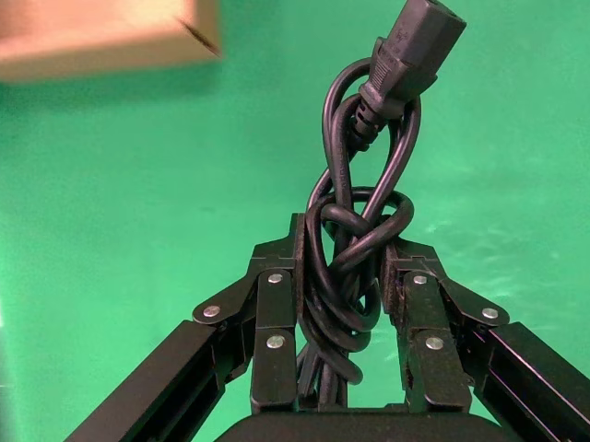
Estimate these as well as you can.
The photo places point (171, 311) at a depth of 317 millimeters.
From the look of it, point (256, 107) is 286 millimeters from the camera.
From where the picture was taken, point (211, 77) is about 289 millimeters away.
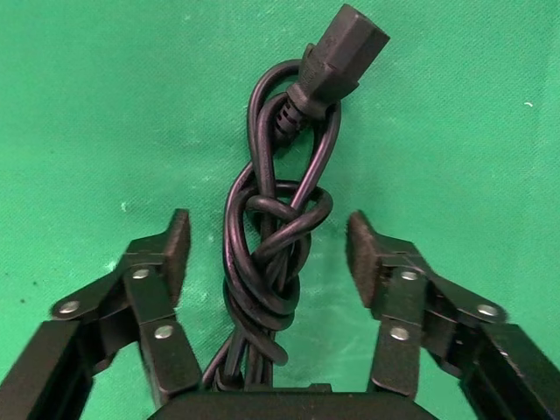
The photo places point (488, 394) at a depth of 103 millimeters.
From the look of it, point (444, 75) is 182 millimeters from the camera.
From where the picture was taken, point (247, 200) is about 156 millimeters away.
